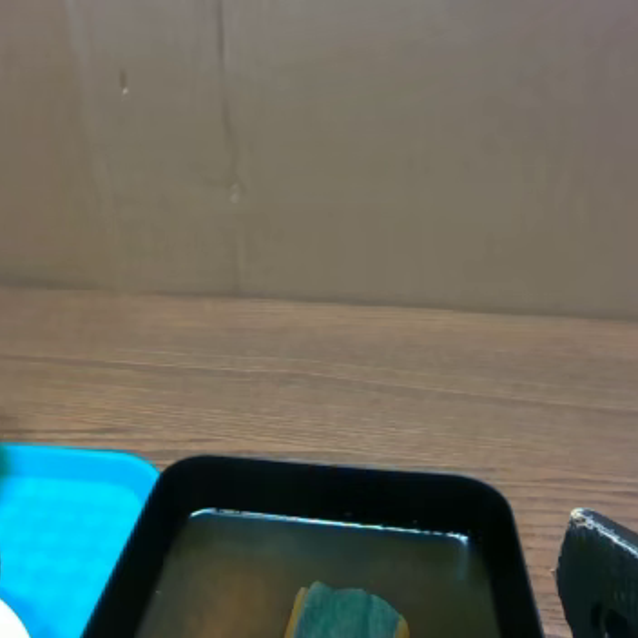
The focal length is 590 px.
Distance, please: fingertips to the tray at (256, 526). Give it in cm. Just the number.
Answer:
26.0
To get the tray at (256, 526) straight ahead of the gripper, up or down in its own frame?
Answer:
down
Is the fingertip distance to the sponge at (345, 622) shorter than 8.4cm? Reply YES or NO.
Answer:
NO
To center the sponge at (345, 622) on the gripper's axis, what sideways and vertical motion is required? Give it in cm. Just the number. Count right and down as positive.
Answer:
[3.2, 16.4]
